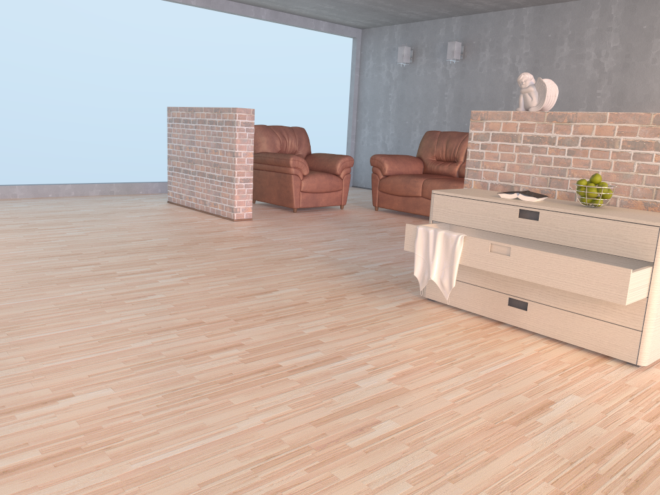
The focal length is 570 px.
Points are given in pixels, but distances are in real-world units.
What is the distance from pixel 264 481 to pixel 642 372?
5.49 ft

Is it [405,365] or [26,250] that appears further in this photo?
[26,250]

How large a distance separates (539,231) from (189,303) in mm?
1739

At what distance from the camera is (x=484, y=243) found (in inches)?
103

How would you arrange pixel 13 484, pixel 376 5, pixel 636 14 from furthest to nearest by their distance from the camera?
pixel 376 5, pixel 636 14, pixel 13 484

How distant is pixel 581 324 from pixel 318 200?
4144 mm

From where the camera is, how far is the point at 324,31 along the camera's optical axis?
854 centimetres

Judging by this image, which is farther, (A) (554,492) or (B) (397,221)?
(B) (397,221)

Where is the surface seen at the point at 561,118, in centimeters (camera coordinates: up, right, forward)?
(67, 120, 296)

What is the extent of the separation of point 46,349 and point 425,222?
172 inches

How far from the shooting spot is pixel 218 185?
560cm

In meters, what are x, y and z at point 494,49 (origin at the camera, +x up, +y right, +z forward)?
(2.51, 2.09, 7.26)

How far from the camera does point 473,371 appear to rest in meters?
2.25

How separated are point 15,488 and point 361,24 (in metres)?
8.28

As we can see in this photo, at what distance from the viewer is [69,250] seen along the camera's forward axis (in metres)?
3.92

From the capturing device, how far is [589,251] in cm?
260

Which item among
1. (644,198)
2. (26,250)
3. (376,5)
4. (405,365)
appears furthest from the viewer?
(376,5)

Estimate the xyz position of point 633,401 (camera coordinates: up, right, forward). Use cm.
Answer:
(-56, 109, 206)

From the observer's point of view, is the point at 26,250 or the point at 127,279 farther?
the point at 26,250

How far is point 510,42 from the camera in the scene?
7.09 meters

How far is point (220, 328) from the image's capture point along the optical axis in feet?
8.46

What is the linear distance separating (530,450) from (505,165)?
1908 millimetres

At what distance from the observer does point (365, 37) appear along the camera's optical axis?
8.92 metres
